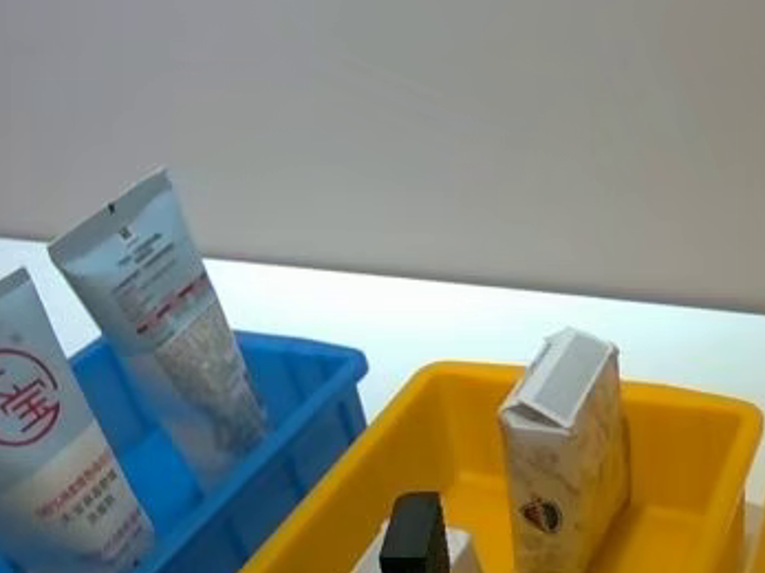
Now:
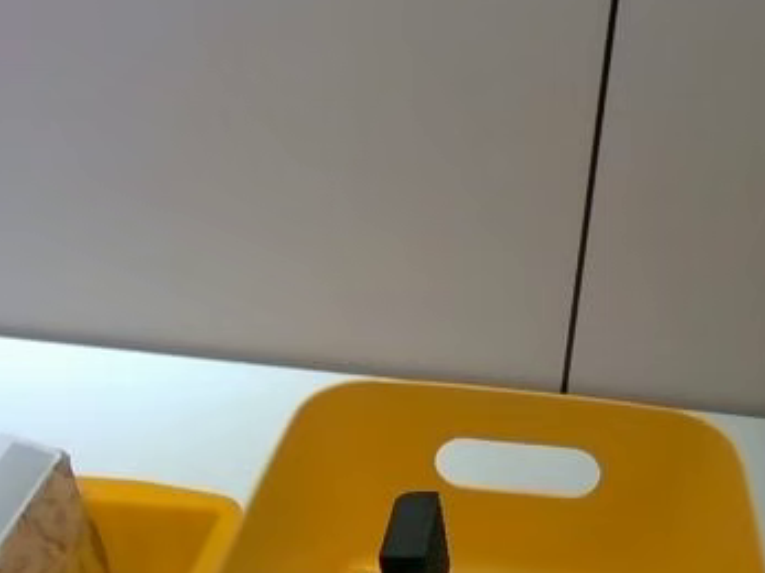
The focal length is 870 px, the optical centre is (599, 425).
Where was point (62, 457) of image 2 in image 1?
[614, 350]
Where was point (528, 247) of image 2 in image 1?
out of view
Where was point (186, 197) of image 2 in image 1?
[682, 147]
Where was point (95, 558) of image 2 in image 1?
[625, 455]
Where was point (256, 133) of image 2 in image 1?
[755, 74]
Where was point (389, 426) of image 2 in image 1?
out of view
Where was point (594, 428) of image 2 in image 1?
out of view
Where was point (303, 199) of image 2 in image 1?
out of view
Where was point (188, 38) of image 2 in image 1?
out of view
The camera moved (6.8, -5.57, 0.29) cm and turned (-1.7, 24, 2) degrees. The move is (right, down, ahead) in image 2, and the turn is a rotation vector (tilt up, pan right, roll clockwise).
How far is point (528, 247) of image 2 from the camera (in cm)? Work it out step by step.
Same point in image 1: out of view, so can't triangulate
Estimated depth: about 54.2 cm
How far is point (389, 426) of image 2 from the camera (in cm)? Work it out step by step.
Same point in image 1: out of view, so can't triangulate
Estimated depth: about 41.7 cm
